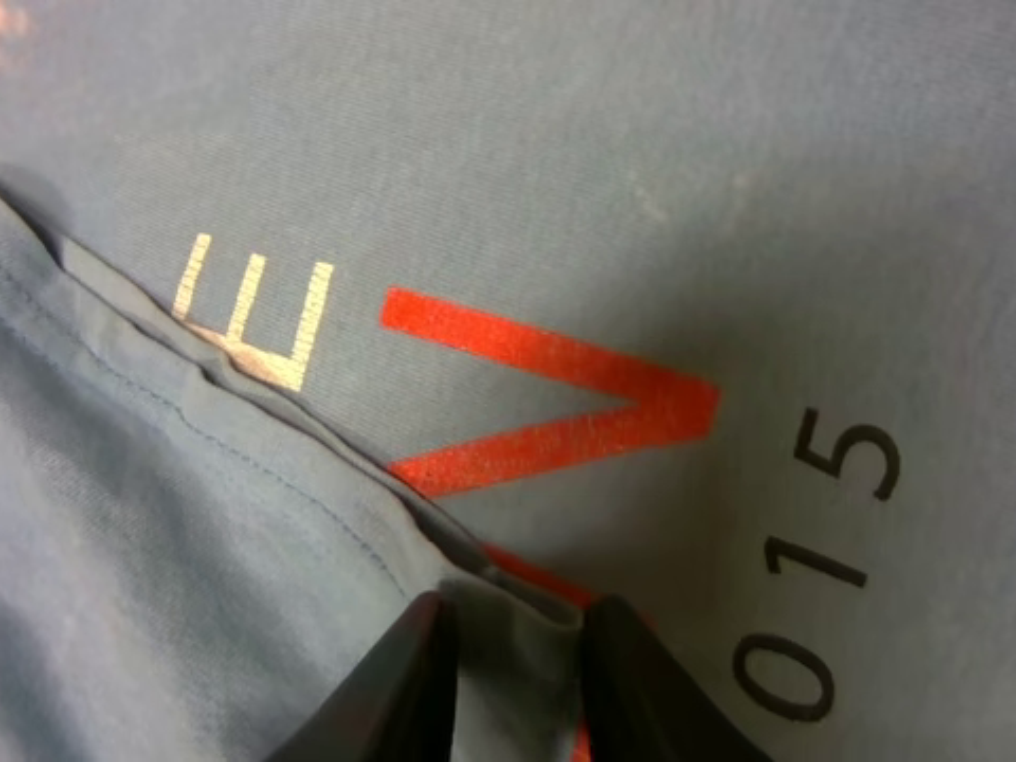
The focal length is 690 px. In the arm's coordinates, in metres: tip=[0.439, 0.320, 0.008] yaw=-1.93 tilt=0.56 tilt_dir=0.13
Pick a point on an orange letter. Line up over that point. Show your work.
Orange letter: at (576, 441)
Where the gripper would land: (529, 615)
Gap right in the picture ≈ 0.006 m
Gap up in the picture ≈ 0.026 m
Picture right, in the arm's axes = (cos(yaw), sin(yaw)) = (cos(-1.93), sin(-1.93)) = (-0.352, -0.936)
Picture up, in the arm's axes = (-sin(yaw), cos(yaw)) = (0.936, -0.352)
Move = gap right * picture right + gap up * picture up = 0.006 * (-0.352, -0.936) + 0.026 * (0.936, -0.352) = (0.022, -0.015) m
New position = tip + move = (0.439, 0.320) + (0.022, -0.015) = (0.461, 0.305) m
Distance to move = sqrt(0.022^2 + (-0.015)^2) = 0.027 m
Lined up to begin with (within 0.02 m)? 0.027 >= 0.02, so no
